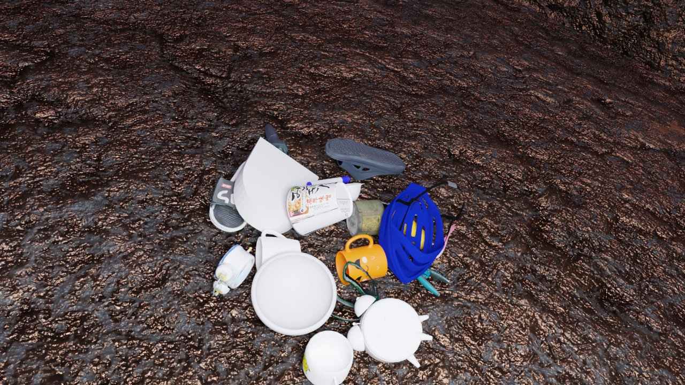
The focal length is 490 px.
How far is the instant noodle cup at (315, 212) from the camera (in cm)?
116.1
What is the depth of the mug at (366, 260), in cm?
112.4
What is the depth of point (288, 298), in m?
1.001
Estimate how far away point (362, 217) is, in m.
1.192
